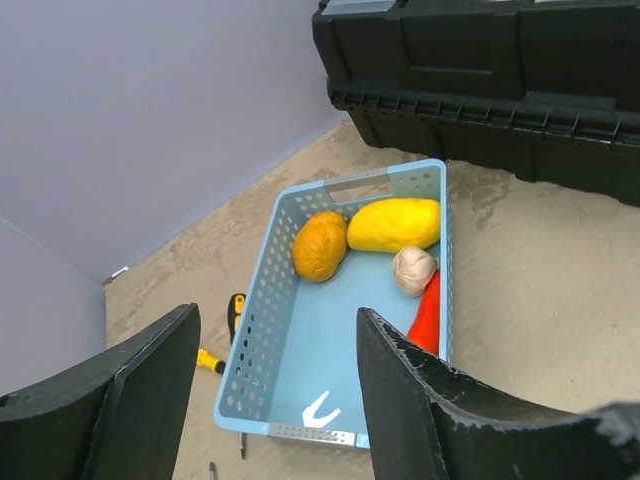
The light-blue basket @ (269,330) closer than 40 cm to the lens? no
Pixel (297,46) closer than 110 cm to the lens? yes
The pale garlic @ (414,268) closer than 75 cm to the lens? yes
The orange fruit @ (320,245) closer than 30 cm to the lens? no
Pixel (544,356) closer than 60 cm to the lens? yes
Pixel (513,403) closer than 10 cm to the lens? yes
